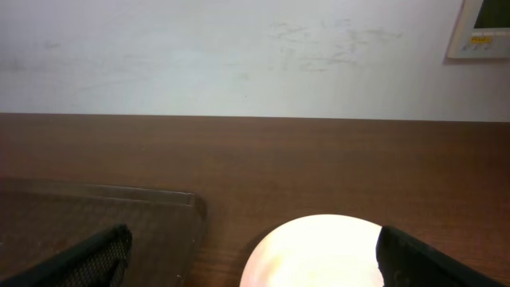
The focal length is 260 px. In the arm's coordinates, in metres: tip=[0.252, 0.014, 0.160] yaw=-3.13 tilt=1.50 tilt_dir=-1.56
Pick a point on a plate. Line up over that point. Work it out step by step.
Plate: at (319, 251)
Going straight down, the gripper lands: below the picture
Offset right in the picture ~ 0.068 m
Offset up in the picture ~ 0.127 m
Picture right, in the arm's axes = (cos(yaw), sin(yaw)) = (cos(-3.13), sin(-3.13)) = (-1.000, -0.012)
Picture up, in the arm's axes = (-sin(yaw), cos(yaw)) = (0.012, -1.000)
Move = offset right * picture right + offset up * picture up = 0.068 * (-1.000, -0.012) + 0.127 * (0.012, -1.000) = (-0.066, -0.128) m
Goal = tip + move = (0.252, 0.014) + (-0.066, -0.128) = (0.186, -0.114) m
Length of the move = sqrt((-0.066)**2 + (-0.128)**2) = 0.144 m
Already lined up (within 0.02 m)? 0.144 >= 0.02, so no
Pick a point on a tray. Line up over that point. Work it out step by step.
Tray: at (96, 215)
Going straight down, the gripper lands: below the picture
Offset right in the picture ~ -0.218 m
Offset up in the picture ~ 0.192 m
Picture right, in the arm's axes = (cos(yaw), sin(yaw)) = (cos(-3.13), sin(-3.13)) = (-1.000, -0.012)
Picture up, in the arm's axes = (-sin(yaw), cos(yaw)) = (0.012, -1.000)
Move = offset right * picture right + offset up * picture up = -0.218 * (-1.000, -0.012) + 0.192 * (0.012, -1.000) = (0.220, -0.189) m
Goal = tip + move = (0.252, 0.014) + (0.220, -0.189) = (0.472, -0.175) m
Length of the move = sqrt(0.220**2 + (-0.189)**2) = 0.290 m
Already lined up (within 0.02 m)? 0.290 >= 0.02, so no
